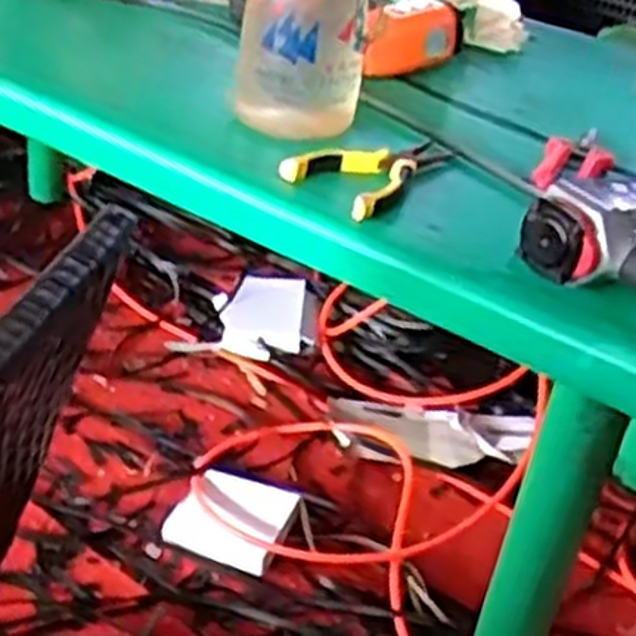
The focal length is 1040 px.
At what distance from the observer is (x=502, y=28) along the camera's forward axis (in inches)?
46.03

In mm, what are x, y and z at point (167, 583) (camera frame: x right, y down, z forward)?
(-160, 281, 1089)

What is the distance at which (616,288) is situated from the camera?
2.348 ft

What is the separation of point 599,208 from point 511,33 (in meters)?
0.52

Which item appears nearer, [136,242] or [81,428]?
[81,428]

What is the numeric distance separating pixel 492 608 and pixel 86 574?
1.381 feet

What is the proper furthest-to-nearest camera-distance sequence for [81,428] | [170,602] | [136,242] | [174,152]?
[136,242]
[81,428]
[170,602]
[174,152]

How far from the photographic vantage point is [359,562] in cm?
111.0

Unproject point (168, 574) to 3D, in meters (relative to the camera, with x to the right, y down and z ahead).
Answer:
(-0.161, 0.278, 1.112)

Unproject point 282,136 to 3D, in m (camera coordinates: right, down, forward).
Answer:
(-0.032, -0.160, 0.915)

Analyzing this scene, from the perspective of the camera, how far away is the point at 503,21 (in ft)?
3.84

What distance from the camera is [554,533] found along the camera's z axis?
883mm

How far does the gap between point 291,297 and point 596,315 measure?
81.8 cm

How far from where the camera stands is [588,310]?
72.9 centimetres

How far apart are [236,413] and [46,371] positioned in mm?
685

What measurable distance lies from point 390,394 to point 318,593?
0.39 meters

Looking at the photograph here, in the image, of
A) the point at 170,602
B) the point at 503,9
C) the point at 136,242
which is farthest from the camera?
the point at 136,242

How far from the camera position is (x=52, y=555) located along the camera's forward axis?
3.627 ft

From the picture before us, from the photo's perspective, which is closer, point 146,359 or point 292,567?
point 292,567

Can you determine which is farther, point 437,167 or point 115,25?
point 115,25

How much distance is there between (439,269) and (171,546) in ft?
1.81

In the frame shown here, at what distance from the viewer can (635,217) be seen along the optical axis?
727 mm

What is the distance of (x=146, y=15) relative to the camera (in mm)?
1126
